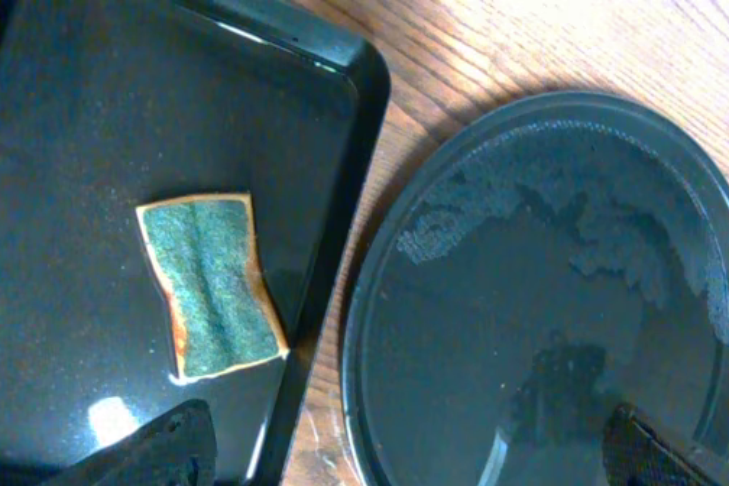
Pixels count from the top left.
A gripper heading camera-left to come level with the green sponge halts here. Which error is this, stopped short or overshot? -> stopped short
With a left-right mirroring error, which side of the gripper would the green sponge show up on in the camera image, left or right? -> right
